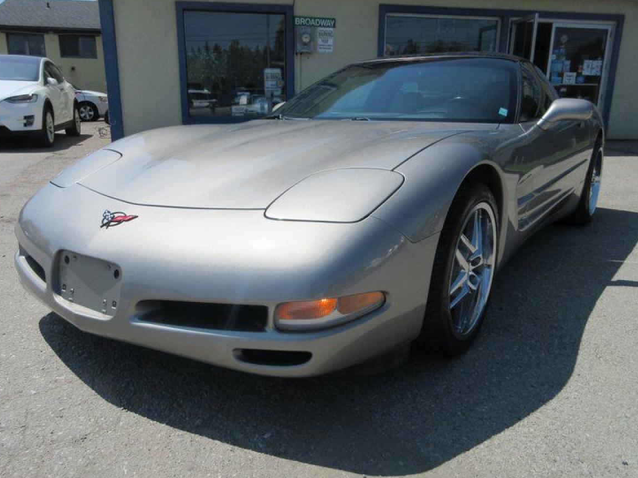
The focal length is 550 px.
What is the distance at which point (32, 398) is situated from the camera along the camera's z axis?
76.7 inches

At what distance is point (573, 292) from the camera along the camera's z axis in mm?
3045

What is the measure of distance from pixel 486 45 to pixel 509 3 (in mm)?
754

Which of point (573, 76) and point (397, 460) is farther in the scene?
point (573, 76)

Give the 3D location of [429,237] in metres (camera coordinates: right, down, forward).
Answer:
(0.38, -0.01, 1.87)

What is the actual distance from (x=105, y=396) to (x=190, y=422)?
14.6 inches

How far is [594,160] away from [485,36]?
629 cm

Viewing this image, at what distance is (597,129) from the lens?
13.9 ft

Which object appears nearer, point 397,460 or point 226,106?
point 397,460

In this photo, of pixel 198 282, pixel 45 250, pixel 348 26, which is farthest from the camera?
pixel 348 26

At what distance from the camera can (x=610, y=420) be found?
6.16ft

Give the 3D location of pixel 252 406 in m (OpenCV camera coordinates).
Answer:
(-0.24, 0.59, 1.92)

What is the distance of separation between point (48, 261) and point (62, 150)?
25.9ft

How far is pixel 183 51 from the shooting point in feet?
27.4

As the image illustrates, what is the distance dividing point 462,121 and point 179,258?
68.2 inches

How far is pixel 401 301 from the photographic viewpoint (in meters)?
1.80

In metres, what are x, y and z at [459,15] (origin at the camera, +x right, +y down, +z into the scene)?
(2.40, -3.83, 9.40)

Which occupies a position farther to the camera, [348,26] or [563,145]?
[348,26]

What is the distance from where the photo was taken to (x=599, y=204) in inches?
209

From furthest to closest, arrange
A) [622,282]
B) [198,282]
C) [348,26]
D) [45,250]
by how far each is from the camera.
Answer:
[348,26] > [622,282] > [45,250] > [198,282]

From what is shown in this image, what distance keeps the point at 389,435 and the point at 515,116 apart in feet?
6.03

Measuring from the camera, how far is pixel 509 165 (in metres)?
2.51

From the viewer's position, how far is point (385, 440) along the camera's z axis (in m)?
1.76
